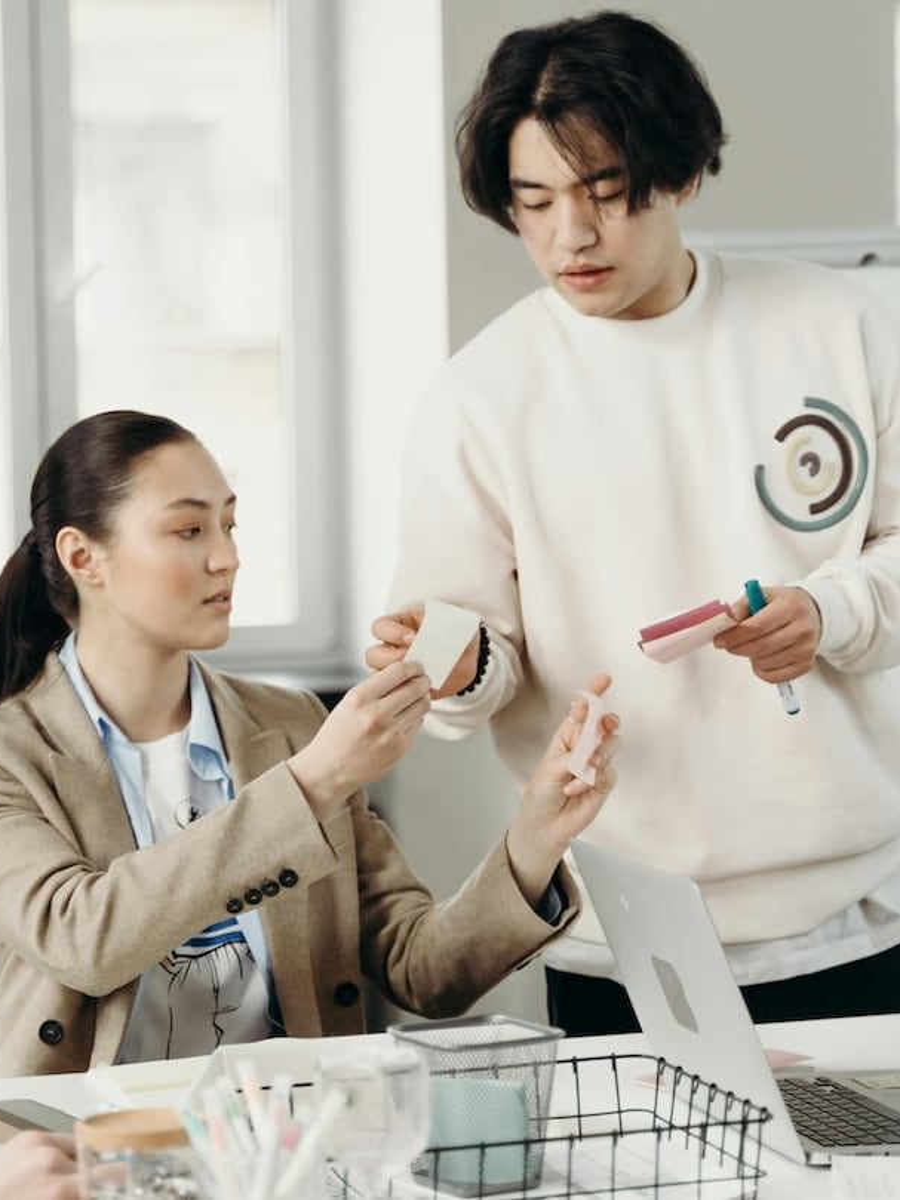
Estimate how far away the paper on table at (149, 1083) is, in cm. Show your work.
Edge pixels: (84, 1076), (211, 1063)
Physical size ≈ 10.8 cm
Apparent size = √((211 - 84)² + (1076 - 1063)²) = 128 px
Focal length ≈ 1970 px
Depth = focal length × physical size / apparent size = 1970 × 10.8 / 128 = 166.2 cm
